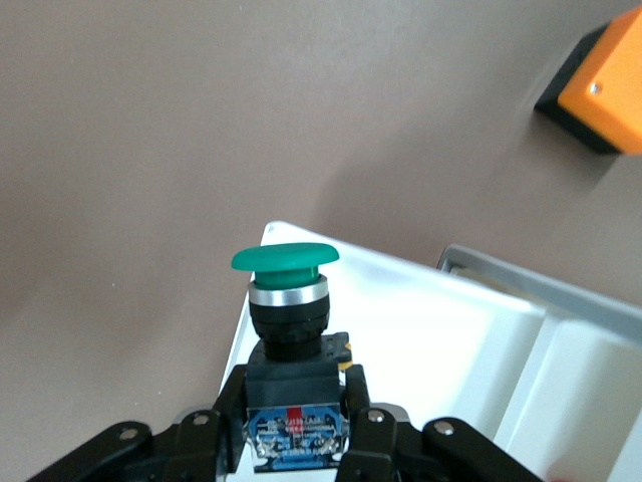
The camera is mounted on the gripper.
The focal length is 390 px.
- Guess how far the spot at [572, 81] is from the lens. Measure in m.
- Approximately 0.293 meters
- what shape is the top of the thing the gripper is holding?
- it's round and fairly flat, a bit like a mushroom cap.
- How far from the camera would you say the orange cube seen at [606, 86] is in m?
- Approximately 0.267 meters
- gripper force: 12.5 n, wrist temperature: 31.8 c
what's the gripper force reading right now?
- 12.5 n
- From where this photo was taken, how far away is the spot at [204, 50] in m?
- Approximately 0.313 meters
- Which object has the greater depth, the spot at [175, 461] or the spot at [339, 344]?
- The spot at [339, 344]
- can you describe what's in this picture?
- a black gripper is holding a green-topped push button over a white tray on a plain grey-brown surface, with part of an orange and black object in the top right corner.
